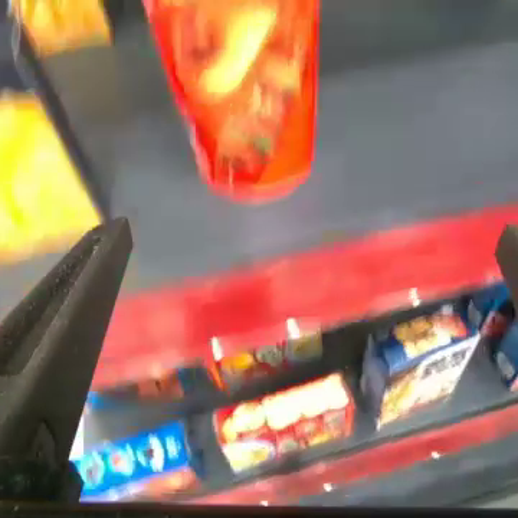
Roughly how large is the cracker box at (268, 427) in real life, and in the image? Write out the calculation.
Physical size: about 14.4 cm
Edge pixels: (219, 443), (352, 400)
Apparent size = sqrt((352 - 219)^2 + (443 - 400)^2) = 140 px
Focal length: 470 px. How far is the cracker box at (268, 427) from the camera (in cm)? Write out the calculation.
Distance from the camera = focal length * physical size / apparent size = 470 * 14.4 / 140 = 48.3 cm
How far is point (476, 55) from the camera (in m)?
0.33
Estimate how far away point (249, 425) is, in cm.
48.8
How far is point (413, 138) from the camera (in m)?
0.28
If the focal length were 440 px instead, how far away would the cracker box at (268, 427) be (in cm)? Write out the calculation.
Distance from the camera = focal length * physical size / apparent size = 440 * 14.4 / 140 = 45.3 cm
